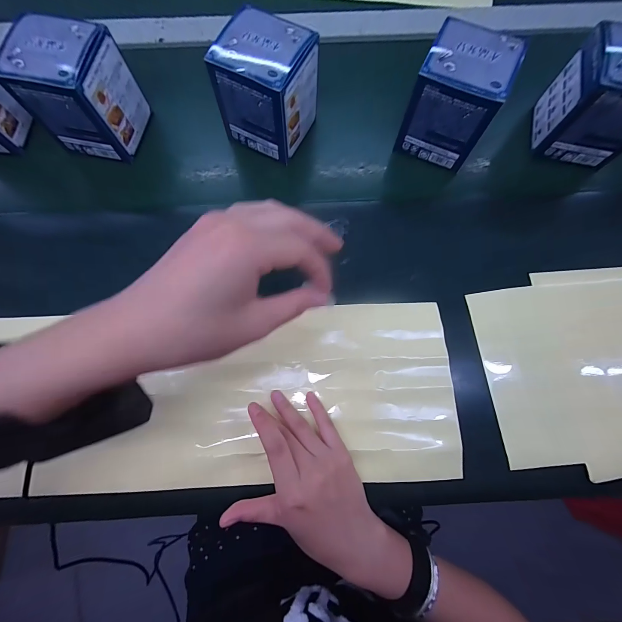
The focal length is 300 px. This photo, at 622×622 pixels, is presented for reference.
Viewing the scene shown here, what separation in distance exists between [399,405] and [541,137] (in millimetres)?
346

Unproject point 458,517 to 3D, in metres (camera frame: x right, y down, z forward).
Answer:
(0.665, 0.934, 1.332)

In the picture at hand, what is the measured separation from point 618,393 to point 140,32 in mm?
1069

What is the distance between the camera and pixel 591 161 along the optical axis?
0.349 meters

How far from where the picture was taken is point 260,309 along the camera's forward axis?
15.1cm

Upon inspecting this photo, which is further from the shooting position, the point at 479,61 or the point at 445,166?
the point at 445,166

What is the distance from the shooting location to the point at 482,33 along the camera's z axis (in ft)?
0.930

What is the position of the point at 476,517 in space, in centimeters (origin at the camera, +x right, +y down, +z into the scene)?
(72.3, 90.9, 129.7)

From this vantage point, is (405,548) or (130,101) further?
(130,101)

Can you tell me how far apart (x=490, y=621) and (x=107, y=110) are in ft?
1.968

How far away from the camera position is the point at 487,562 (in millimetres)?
1222

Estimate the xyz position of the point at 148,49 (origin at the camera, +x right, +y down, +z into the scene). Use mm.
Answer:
(-215, -345, 398)

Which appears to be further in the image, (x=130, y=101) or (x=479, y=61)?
(x=130, y=101)

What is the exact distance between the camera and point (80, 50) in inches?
10.86

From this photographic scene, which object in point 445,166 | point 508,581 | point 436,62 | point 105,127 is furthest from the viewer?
point 508,581

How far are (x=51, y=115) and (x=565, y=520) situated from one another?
1.756 meters

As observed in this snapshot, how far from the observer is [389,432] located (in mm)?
276

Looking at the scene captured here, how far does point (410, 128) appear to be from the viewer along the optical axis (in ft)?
1.088

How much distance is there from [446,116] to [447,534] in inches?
64.43

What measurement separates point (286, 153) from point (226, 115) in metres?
0.075

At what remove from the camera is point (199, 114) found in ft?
1.536

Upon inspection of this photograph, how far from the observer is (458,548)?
4.213ft

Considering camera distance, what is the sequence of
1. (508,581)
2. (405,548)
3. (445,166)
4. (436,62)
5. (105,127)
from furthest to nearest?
(508,581) → (445,166) → (105,127) → (436,62) → (405,548)
